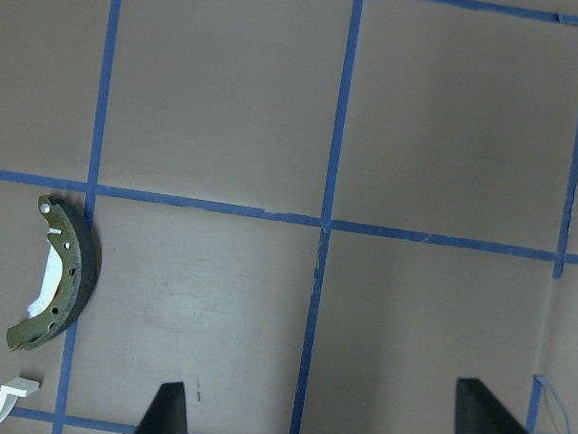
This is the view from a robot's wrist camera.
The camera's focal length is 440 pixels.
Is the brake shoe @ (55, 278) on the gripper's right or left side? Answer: left
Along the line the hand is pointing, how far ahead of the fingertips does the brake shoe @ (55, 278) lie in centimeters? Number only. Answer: 27.6
